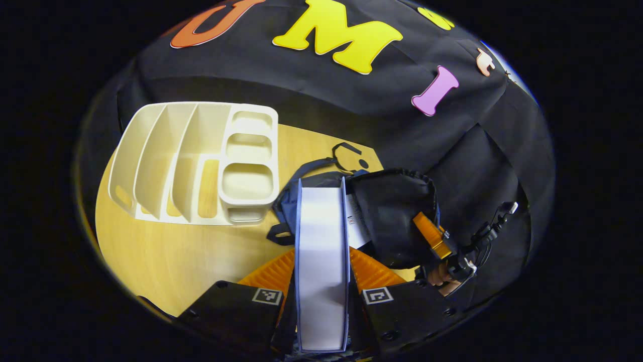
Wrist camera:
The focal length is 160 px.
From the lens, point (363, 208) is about 38.0 centimetres away.
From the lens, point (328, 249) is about 11.2 centimetres away.
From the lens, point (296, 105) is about 49.0 centimetres away.
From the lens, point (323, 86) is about 43.4 centimetres away.
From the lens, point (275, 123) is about 30.4 centimetres away.
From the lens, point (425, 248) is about 26.8 centimetres away.
